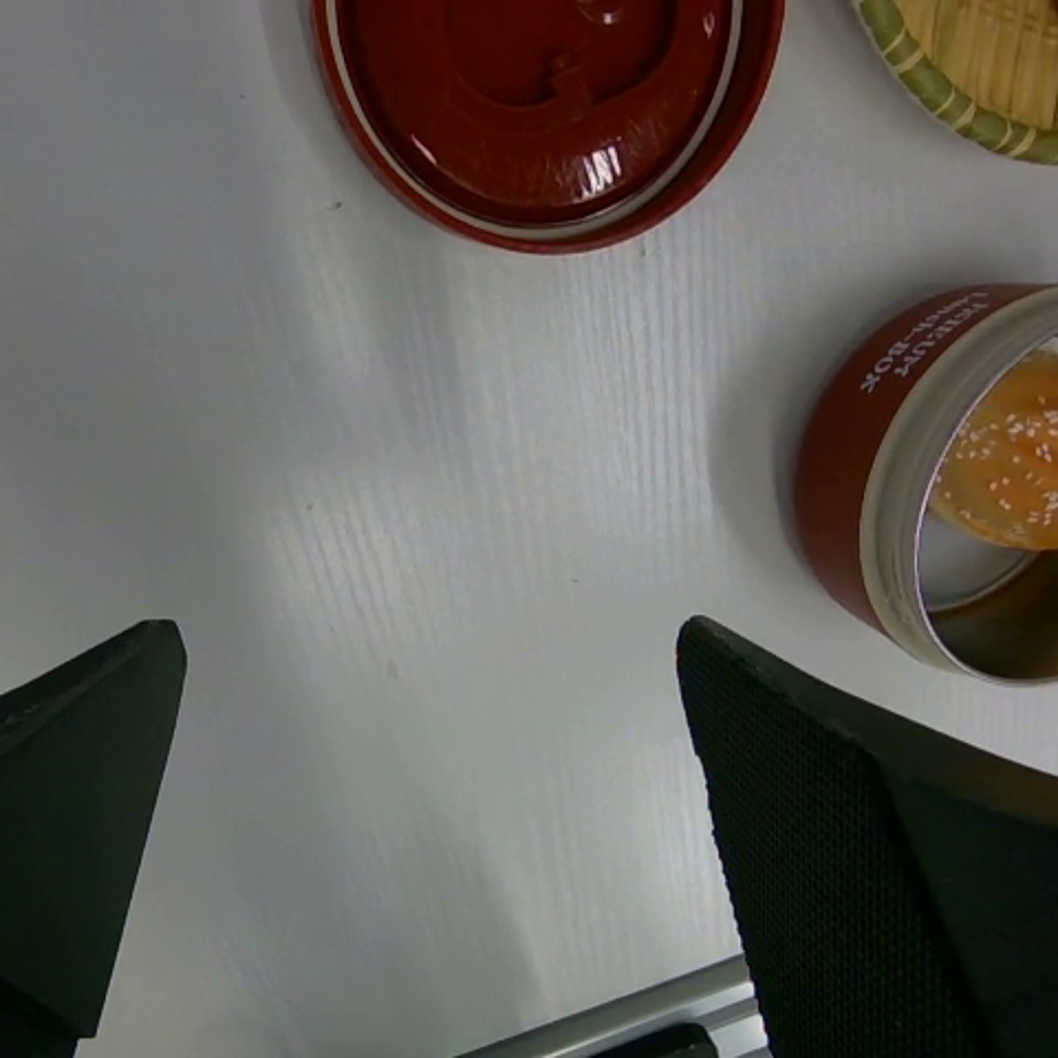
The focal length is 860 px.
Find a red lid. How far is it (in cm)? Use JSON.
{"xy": [549, 126], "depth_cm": 21.8}
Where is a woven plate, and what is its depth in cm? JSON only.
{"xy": [1001, 67], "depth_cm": 23.0}
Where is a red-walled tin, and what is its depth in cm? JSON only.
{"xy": [882, 428], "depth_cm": 23.6}
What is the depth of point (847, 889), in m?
0.088
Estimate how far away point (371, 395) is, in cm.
23.9
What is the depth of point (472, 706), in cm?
27.7
